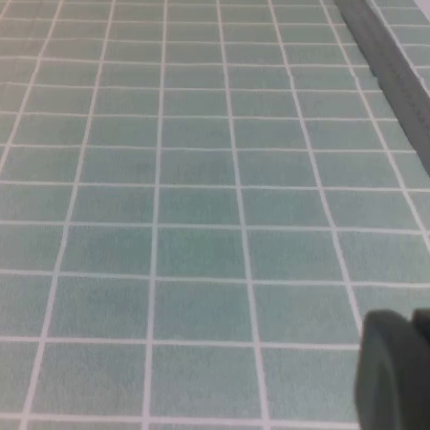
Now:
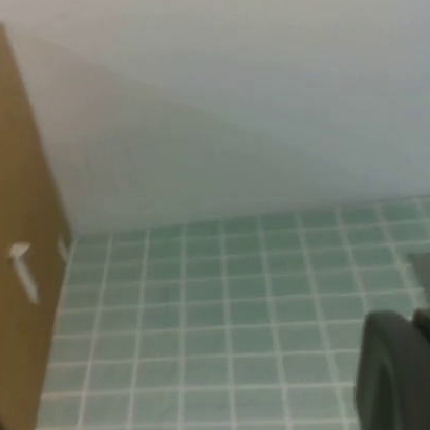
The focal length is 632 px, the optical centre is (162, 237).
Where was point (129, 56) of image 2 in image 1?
out of view
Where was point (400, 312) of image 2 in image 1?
[310, 19]
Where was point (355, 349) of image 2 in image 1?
[255, 41]
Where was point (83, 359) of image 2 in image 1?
out of view
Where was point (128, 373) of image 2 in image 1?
out of view
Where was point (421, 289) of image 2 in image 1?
[335, 6]
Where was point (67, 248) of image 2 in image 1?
out of view
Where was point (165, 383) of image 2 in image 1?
[25, 54]
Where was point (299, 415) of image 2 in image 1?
[181, 82]
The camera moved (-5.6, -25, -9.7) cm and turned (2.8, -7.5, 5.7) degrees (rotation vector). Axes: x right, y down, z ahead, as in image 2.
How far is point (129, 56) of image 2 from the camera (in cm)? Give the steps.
Same point in image 1: out of view, so can't triangulate
Depth ≈ 66.7 cm
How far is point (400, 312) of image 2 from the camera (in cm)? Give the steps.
Same point in image 1: (310, 19)
Lens distortion: small
With the camera's turn undone = (310, 19) rotated by (-2.8, 7.5, -5.7) degrees = (375, 28)
Parallax in y = 28 - 312 = -284 px
Pixels from centre = 28 - 237 = -209 px
Depth = (focal length * move down - pixels from centre * move ahead) / parallax = (632 * (-25) - (-209) * (-9.7)) / (-284) = (-15800 - 2027.3) / (-284) = -17827.3 / (-284) = 62.8 cm
